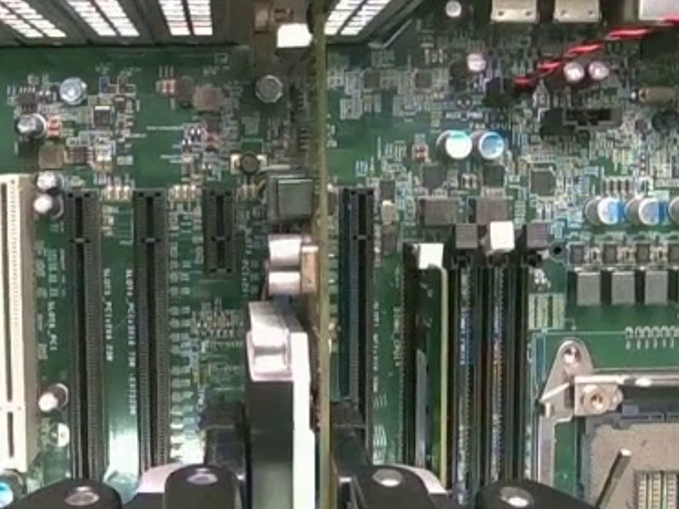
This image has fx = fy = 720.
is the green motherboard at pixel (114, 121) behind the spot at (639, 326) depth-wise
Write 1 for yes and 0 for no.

0

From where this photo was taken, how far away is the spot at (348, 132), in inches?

8.6 in

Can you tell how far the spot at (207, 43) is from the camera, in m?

0.206 m

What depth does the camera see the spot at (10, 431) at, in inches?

7.9 in

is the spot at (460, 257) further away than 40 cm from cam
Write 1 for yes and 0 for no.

0

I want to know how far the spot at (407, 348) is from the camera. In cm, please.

22.7 cm

